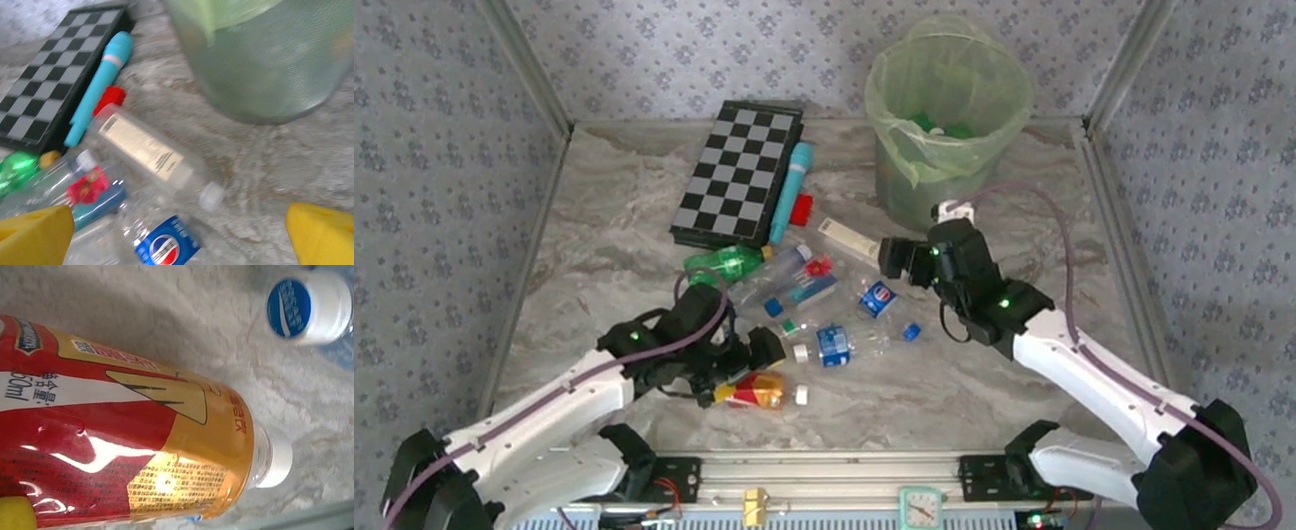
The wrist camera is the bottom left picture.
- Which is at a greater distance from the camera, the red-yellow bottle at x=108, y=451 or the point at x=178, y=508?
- The point at x=178, y=508, I'd say.
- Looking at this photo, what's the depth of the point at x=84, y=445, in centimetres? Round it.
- Approximately 10 centimetres.
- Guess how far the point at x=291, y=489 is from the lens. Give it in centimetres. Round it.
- Around 27 centimetres.
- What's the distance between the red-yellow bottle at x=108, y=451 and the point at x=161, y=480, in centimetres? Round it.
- About 2 centimetres apart.
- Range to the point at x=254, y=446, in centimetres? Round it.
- The point at x=254, y=446 sits about 14 centimetres away.
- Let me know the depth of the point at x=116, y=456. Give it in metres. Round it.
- The camera is 0.10 metres from the point at x=116, y=456.
